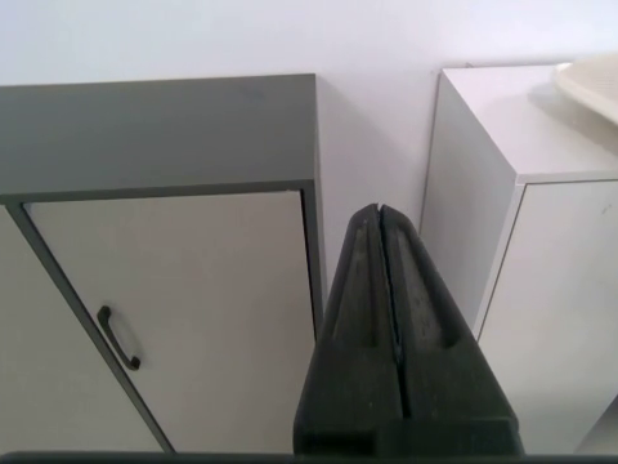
Depth comparison of the cabinet door at (604, 297) and the spot at (44, 97): the farther is the spot at (44, 97).
Depth comparison of the grey cabinet at (126, 142) and the spot at (511, 53): the farther is the spot at (511, 53).
Depth comparison of the spot at (224, 40) and the spot at (473, 254): the farther is the spot at (224, 40).
Depth comparison of the spot at (422, 195) and the spot at (263, 411): the farther is the spot at (422, 195).
The picture puts the spot at (542, 405) at a depth of 57 cm.
The vector from the spot at (44, 97) to the cabinet door at (604, 297) has a length of 64 cm.
